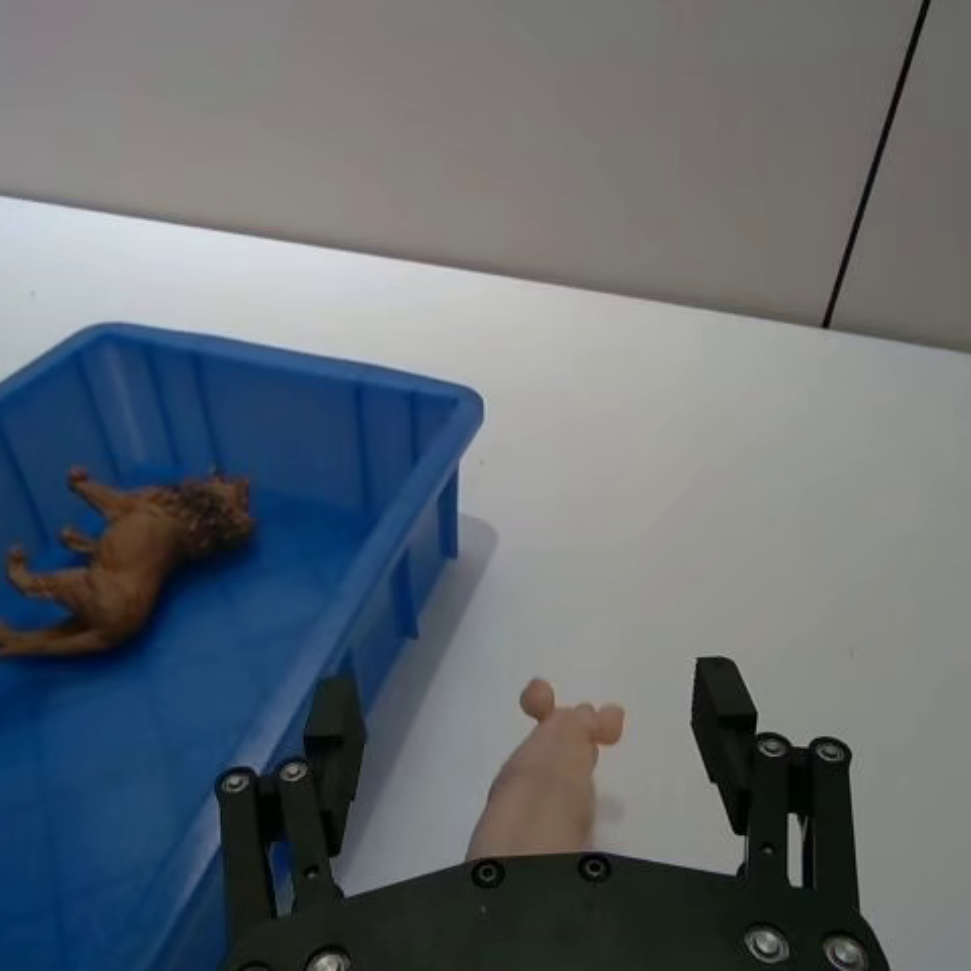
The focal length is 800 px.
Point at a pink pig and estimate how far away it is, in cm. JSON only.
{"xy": [547, 777], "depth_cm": 20.9}
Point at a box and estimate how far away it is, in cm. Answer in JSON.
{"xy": [268, 359], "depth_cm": 32.7}
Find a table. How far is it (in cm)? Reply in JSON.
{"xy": [832, 508], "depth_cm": 37.5}
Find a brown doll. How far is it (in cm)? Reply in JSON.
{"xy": [126, 569], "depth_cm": 28.9}
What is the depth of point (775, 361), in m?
0.48
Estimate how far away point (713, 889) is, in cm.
10.7
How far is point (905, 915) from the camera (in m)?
0.23
